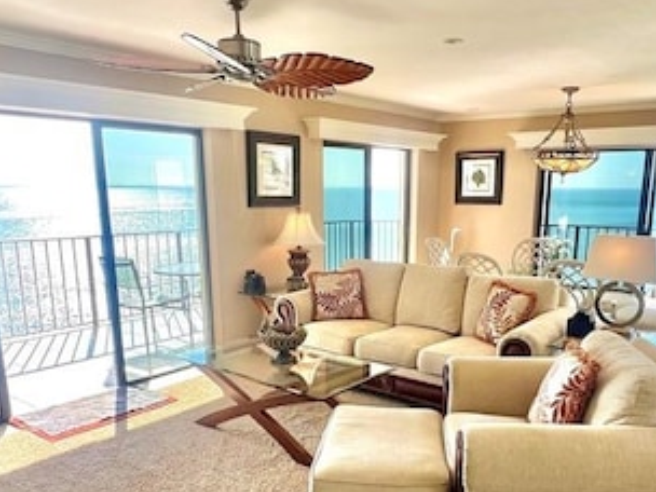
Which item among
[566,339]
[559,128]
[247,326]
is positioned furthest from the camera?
[559,128]

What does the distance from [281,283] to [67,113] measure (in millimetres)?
2201

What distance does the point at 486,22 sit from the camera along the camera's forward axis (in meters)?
3.22

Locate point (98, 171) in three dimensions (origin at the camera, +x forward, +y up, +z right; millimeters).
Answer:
(4268, 471, -1574)

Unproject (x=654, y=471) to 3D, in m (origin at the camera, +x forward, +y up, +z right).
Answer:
(1.76, -0.76, 1.11)

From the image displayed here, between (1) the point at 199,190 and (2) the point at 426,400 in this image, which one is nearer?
(2) the point at 426,400

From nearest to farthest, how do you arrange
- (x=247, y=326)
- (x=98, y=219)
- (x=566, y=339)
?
(x=566, y=339) < (x=98, y=219) < (x=247, y=326)

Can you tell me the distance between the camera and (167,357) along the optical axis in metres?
3.71

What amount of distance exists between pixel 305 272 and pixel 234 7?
271 centimetres

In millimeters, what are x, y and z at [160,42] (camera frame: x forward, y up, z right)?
(3780, 1184, -982)

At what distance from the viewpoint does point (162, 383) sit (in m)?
4.40

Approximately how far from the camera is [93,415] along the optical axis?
3.78 m

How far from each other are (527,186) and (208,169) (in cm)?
386

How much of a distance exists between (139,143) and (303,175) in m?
1.57

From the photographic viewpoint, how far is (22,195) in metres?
4.33

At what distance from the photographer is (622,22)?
3.13 m

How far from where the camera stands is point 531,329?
11.6 ft

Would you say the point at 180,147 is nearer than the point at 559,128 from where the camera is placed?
Yes

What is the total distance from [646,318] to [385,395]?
226cm

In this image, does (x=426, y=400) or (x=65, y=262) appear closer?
(x=426, y=400)

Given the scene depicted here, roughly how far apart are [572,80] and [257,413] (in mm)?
3641

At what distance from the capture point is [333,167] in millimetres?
6171

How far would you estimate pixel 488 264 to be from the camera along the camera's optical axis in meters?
6.03
